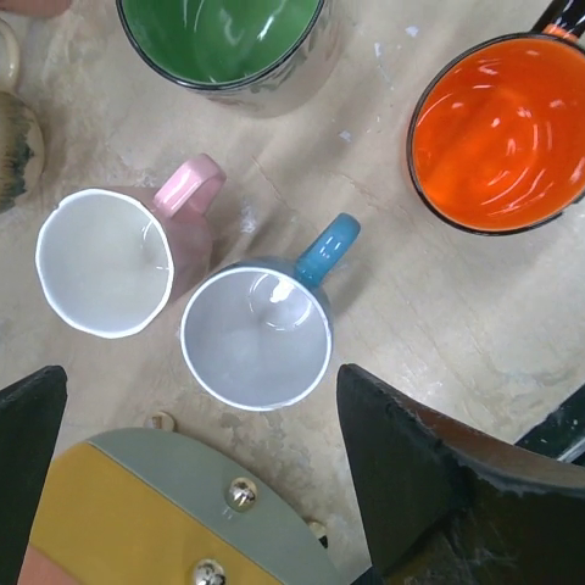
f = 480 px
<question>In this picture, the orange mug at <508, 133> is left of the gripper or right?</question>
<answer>Right</answer>
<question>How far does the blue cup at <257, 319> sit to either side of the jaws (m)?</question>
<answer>Right 0.033 m</answer>
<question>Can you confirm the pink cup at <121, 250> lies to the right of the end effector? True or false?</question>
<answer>False</answer>
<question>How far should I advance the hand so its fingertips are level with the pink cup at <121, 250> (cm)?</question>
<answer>17.0 cm</answer>
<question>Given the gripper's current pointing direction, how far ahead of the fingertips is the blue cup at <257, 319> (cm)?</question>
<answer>14.8 cm</answer>
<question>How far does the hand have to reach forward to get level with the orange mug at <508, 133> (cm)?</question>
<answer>18.0 cm</answer>
